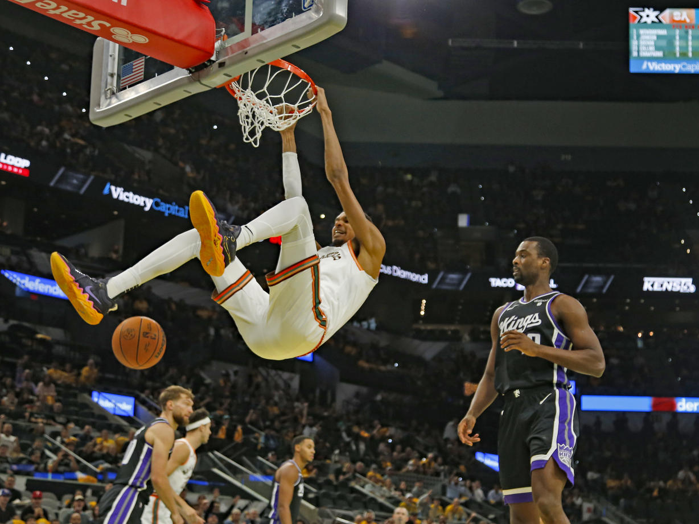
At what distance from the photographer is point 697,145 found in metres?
28.2

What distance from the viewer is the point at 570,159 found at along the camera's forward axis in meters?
28.5

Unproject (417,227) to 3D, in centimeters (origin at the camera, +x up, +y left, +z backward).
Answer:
(116, -232, -2795)

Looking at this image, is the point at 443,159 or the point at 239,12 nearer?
the point at 239,12

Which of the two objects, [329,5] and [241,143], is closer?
[329,5]

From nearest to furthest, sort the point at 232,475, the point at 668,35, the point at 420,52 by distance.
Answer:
the point at 232,475
the point at 668,35
the point at 420,52

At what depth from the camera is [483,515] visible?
1816 centimetres

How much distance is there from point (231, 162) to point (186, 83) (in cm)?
2018

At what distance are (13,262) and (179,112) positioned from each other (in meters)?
7.84

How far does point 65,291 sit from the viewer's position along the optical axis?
4.83m

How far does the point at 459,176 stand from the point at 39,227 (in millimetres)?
13810

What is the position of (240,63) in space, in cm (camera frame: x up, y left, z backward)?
(126, 69, -518)

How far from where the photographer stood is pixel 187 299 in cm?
2428

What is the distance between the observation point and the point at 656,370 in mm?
26116

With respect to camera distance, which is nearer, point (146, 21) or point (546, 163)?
point (146, 21)

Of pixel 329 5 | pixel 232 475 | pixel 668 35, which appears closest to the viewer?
pixel 329 5

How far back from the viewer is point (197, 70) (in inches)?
212

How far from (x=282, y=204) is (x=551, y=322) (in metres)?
1.81

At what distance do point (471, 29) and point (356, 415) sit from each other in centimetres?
1216

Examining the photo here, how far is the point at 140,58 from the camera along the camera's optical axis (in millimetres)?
5792

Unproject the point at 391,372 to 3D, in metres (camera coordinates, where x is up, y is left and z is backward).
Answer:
(-3.61, -1.38, -26.78)

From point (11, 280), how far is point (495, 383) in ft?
53.5

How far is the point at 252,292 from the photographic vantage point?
5.52 meters
